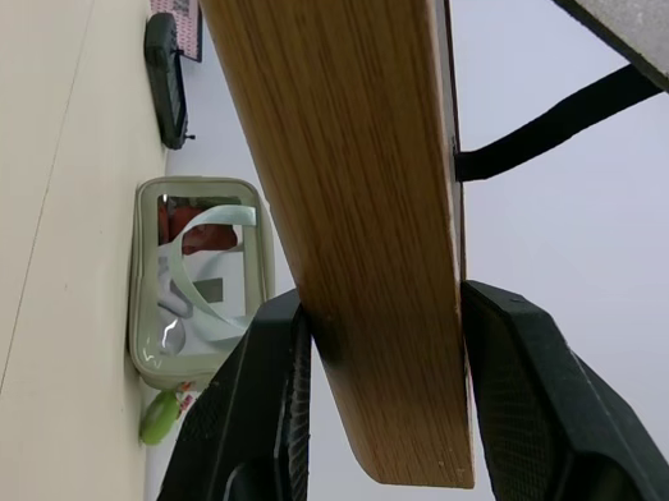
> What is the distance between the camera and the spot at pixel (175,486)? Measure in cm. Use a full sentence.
The range from the camera to the spot at pixel (175,486) is 5.8 centimetres.
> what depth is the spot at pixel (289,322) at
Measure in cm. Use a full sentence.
In this image, the depth of the spot at pixel (289,322) is roughly 7.9 centimetres.
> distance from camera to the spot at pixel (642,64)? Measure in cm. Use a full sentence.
The spot at pixel (642,64) lies at roughly 8.1 centimetres from the camera.
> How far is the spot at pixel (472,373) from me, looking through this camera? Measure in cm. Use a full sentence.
The distance between the lens and the spot at pixel (472,373) is 9.4 centimetres.
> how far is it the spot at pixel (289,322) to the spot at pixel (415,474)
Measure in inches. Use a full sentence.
A straight line from the spot at pixel (289,322) to the spot at pixel (415,474) would be 2.2 inches long.
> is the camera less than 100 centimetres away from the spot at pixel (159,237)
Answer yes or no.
yes
